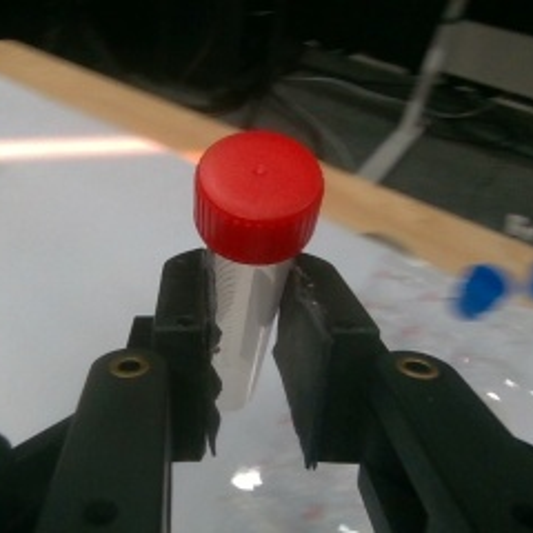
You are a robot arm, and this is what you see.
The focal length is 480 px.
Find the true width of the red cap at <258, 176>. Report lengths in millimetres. 17
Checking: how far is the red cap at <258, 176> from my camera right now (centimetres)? 6.4
